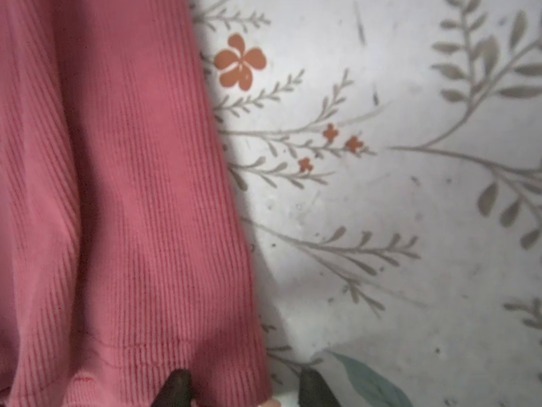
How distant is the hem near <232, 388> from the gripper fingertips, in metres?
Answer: ~0.005 metres
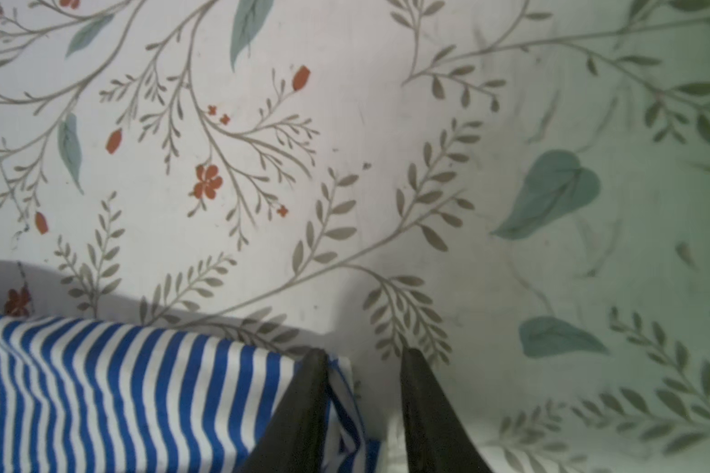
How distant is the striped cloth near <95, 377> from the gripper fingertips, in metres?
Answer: ~0.103 metres
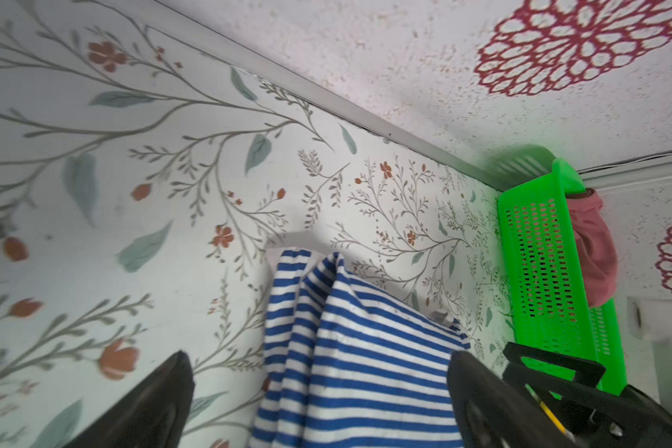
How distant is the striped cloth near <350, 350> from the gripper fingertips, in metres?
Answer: ~0.094 metres
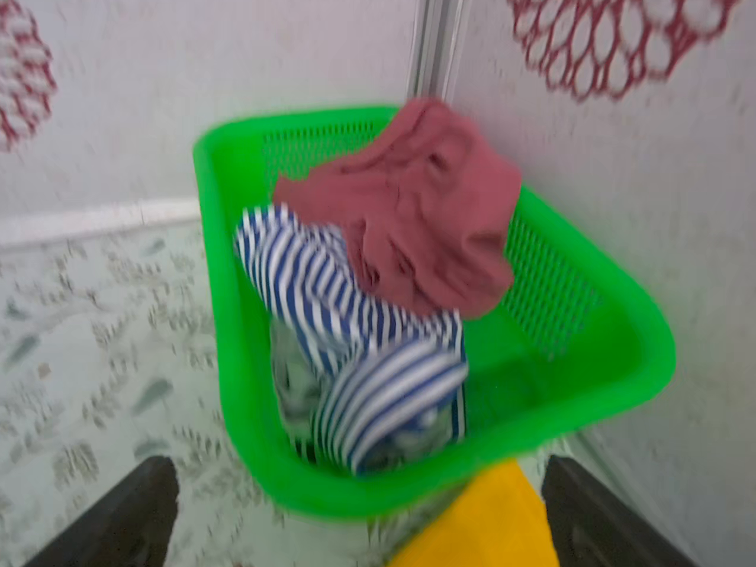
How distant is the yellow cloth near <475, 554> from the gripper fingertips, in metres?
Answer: ~0.175 metres
